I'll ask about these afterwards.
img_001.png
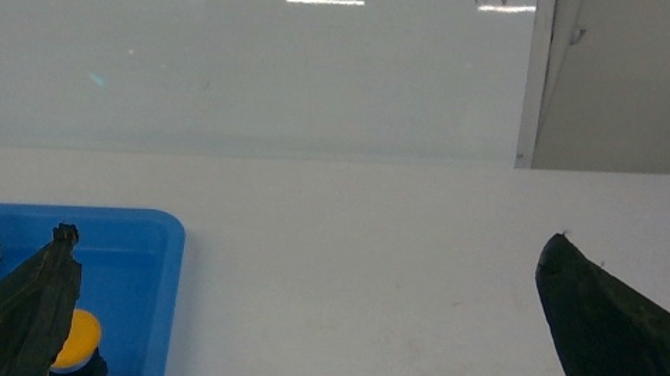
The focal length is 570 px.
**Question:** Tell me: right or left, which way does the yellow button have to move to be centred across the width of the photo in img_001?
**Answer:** right

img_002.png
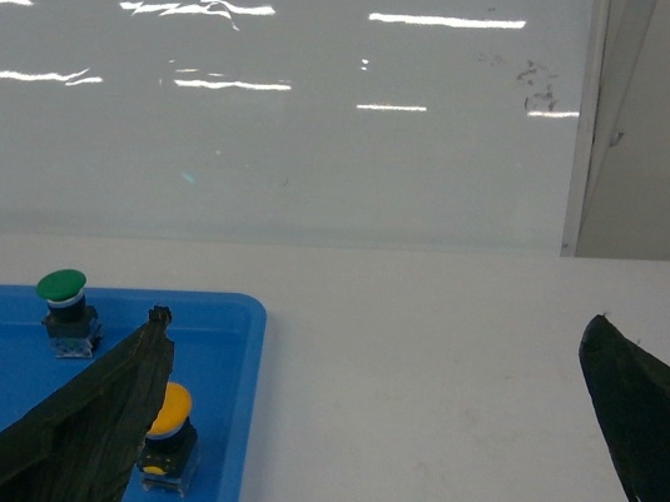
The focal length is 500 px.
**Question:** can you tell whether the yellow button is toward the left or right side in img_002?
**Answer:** left

